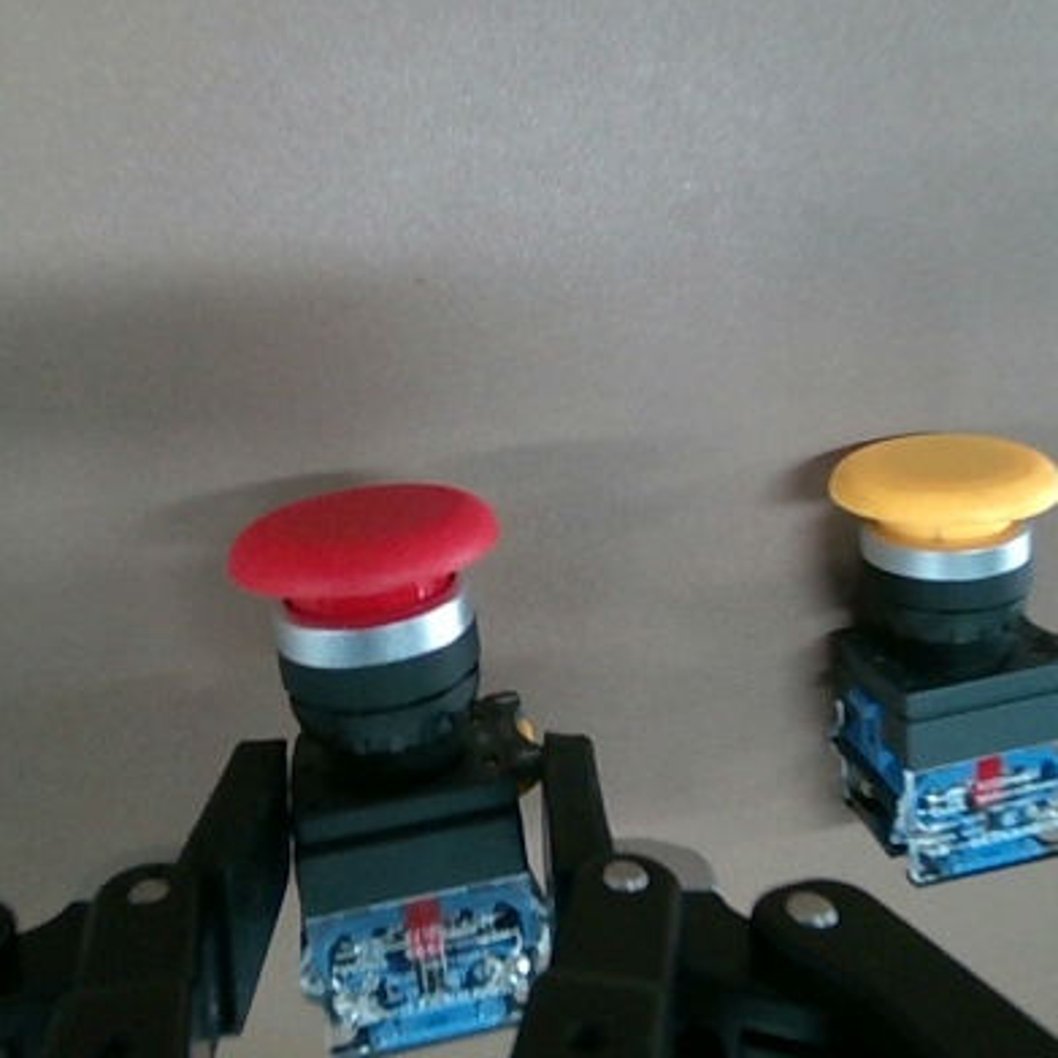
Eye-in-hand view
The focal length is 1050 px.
Should a gripper that must stay clear of the red cap at [369, 556] avoid moving right from the yellow-capped button at [940, 491], as seen by the camera? -> no
Which way would you flick the red cap at [369, 556], right or left from the camera's view, to widen its gap to the yellow-capped button at [940, 491]? -> left
